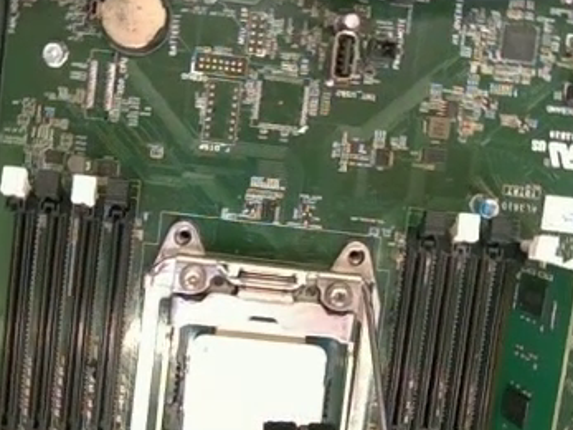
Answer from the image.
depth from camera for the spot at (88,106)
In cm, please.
20.3 centimetres

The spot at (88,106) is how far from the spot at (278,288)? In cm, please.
8.3 centimetres

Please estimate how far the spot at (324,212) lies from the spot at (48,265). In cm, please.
8.9 centimetres

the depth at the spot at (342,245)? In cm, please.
21.3 centimetres

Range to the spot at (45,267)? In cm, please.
20.4 centimetres

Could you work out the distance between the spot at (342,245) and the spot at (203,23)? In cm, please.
8.3 centimetres

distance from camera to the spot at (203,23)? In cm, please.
20.4 centimetres

